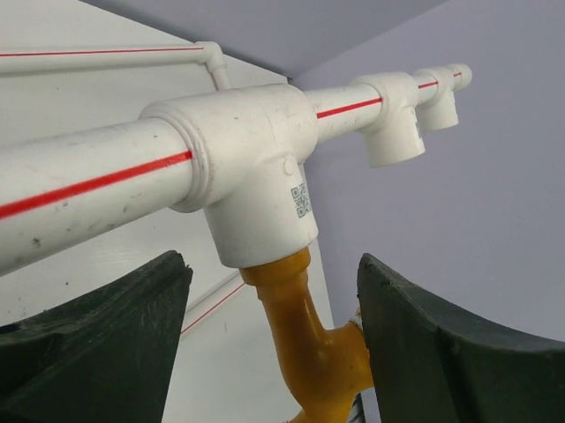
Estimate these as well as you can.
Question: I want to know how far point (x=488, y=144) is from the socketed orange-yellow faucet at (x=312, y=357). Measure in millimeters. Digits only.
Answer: 660

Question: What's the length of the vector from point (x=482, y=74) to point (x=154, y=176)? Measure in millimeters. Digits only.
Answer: 738

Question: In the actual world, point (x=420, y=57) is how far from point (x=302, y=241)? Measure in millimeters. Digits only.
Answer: 730

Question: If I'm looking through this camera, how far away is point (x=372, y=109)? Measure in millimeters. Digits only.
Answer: 210

